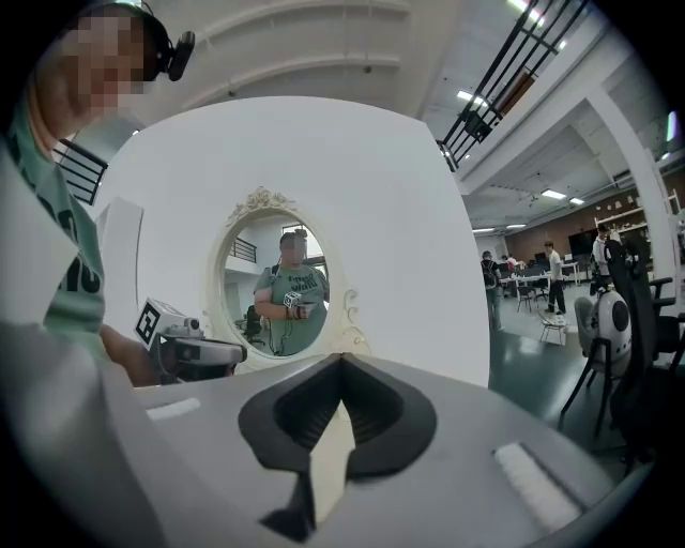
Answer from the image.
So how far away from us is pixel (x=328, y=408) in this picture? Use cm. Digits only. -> 9
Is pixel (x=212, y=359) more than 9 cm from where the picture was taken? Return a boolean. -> true
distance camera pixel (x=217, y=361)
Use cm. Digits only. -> 16
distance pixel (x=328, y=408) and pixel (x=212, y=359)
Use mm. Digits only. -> 178
